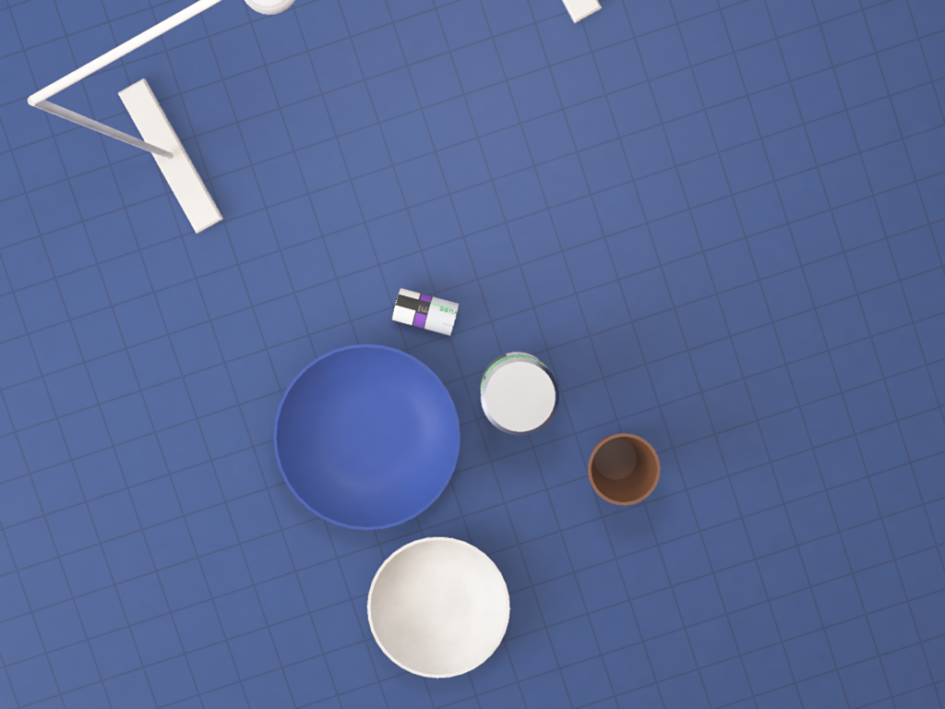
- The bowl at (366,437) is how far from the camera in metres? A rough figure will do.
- Maybe 1.4 m.
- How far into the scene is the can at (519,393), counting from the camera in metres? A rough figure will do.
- The depth is 1.3 m.
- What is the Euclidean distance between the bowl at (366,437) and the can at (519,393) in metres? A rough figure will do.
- The distance is about 0.2 m.
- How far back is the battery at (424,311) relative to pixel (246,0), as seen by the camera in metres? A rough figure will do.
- 0.4 m behind.
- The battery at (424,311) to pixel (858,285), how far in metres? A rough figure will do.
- It comes to 0.4 m.
